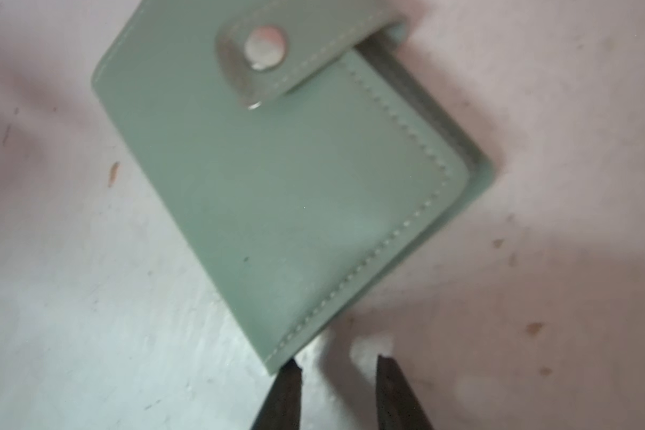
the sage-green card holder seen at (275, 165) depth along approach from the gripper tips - 2 centimeters
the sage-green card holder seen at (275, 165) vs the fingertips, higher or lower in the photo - higher
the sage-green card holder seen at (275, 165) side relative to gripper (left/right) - left
